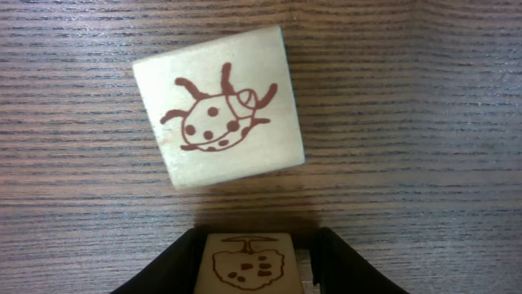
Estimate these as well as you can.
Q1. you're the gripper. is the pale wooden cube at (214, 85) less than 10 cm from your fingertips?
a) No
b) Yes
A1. b

